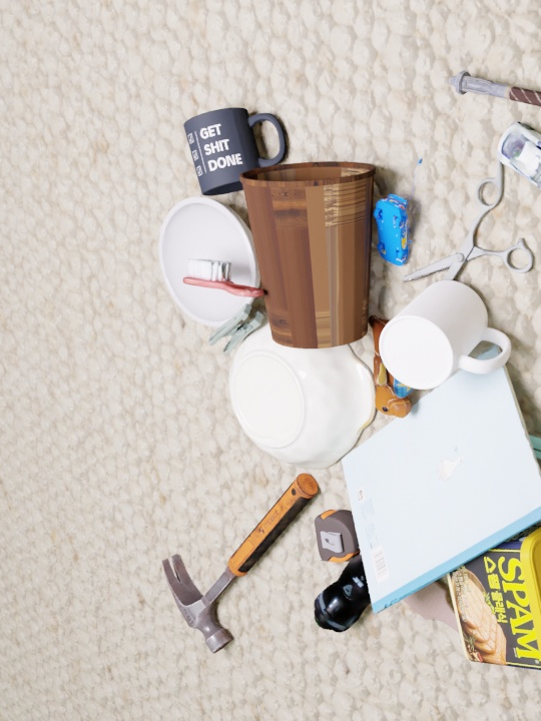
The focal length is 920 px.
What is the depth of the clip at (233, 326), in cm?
103.2
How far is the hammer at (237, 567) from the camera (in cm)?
114.8
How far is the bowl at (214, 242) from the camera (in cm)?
105.6
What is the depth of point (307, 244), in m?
0.861
